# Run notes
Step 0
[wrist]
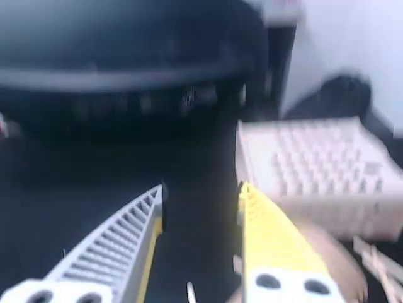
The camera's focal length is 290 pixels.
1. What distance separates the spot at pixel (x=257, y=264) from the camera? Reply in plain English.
About 83 millimetres from the camera.
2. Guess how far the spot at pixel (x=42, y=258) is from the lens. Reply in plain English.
The camera is 338 millimetres from the spot at pixel (x=42, y=258).
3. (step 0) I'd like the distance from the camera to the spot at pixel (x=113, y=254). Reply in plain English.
Depth: 88 millimetres.
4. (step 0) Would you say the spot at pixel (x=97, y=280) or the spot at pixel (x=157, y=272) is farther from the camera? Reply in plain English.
The spot at pixel (x=157, y=272), I'd say.
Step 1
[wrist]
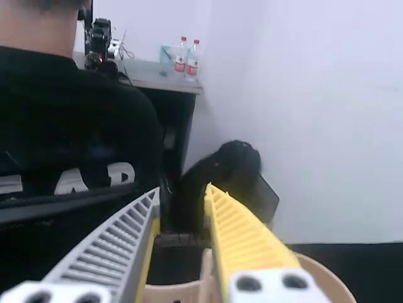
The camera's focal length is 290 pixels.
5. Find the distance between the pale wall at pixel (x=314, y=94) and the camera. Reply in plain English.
I'd say 775 millimetres.
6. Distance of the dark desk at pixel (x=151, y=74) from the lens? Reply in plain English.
Roughly 1245 millimetres from the viewpoint.
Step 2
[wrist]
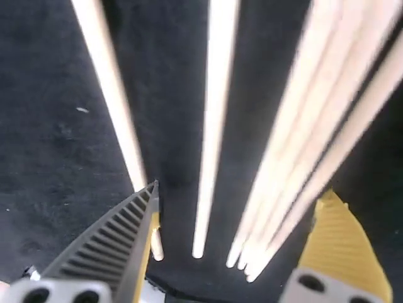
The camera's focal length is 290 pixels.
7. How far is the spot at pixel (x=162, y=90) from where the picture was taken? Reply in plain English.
About 92 millimetres from the camera.
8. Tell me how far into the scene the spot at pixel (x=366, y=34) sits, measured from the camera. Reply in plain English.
72 millimetres or so.
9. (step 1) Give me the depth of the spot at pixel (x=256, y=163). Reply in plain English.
Close to 1062 millimetres.
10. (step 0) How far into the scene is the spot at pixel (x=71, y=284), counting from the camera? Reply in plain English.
72 millimetres.
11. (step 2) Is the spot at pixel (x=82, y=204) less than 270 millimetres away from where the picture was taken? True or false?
True
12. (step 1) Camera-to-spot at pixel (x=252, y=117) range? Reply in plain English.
It's 1026 millimetres away.
